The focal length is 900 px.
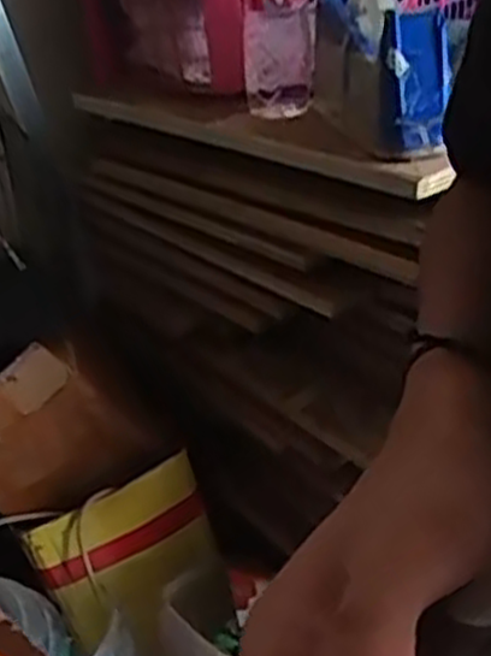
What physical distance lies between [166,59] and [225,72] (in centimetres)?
10.4

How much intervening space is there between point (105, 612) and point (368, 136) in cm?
66.8

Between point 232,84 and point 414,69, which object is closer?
point 414,69

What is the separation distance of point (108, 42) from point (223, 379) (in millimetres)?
374

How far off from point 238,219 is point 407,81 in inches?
9.53

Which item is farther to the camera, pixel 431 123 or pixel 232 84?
pixel 232 84

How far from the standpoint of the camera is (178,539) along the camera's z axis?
3.605 ft

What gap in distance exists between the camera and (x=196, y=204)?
96.6cm

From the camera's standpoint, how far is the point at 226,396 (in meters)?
1.056

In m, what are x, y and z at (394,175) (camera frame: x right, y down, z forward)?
(0.116, -0.115, 0.741)

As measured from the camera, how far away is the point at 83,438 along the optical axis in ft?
3.330

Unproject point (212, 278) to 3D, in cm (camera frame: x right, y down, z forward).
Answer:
(-3.6, -4.9, 99.3)

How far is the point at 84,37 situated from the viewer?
103.1cm

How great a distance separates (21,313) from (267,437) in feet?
1.066

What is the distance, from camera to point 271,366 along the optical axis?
0.937 metres

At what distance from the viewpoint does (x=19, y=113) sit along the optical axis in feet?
3.121

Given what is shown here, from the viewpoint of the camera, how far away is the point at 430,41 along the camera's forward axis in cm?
72.6

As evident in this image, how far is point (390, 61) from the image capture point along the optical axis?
0.722 m

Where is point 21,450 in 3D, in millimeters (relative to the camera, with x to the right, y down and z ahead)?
(-248, 136, 983)

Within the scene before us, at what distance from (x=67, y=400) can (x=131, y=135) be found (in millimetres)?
286
